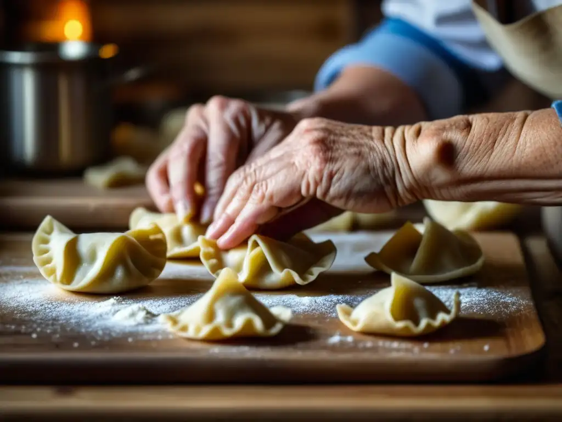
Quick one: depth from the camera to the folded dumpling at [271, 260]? ~0.738 m.
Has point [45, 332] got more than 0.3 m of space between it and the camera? Yes.
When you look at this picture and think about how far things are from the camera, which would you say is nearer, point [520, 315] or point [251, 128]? Point [520, 315].
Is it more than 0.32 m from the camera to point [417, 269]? Yes.
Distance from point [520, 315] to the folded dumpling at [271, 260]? ~0.158 m.
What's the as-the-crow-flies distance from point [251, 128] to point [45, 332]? ~0.252 m.
